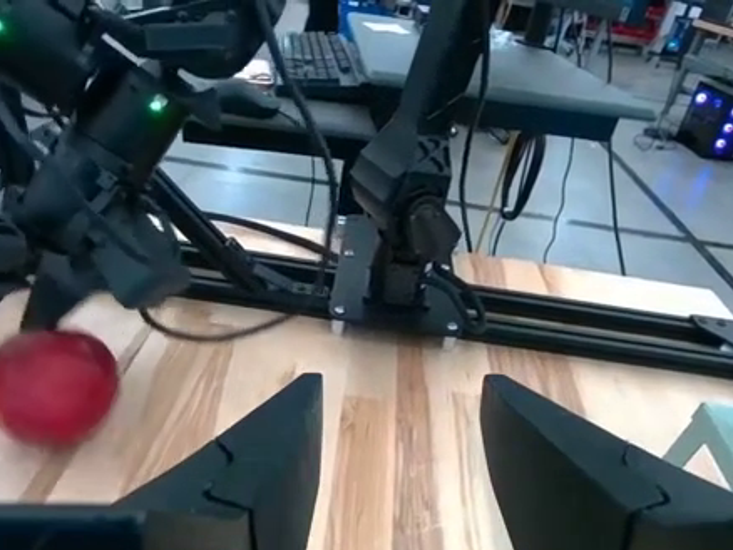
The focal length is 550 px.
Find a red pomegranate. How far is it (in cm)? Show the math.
Position in the image: (44, 393)
Endpoints: (10, 435), (79, 332)
Size in the image = sqrt((79 - 10)^2 + (435 - 332)^2) = 124 px
True size: about 7.6 cm
Distance = focal length * true size / size in the image = 550 * 7.6 / 124 = 33.7 cm
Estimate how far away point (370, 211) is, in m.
0.475
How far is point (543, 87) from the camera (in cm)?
84.6
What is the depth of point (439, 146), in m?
0.443
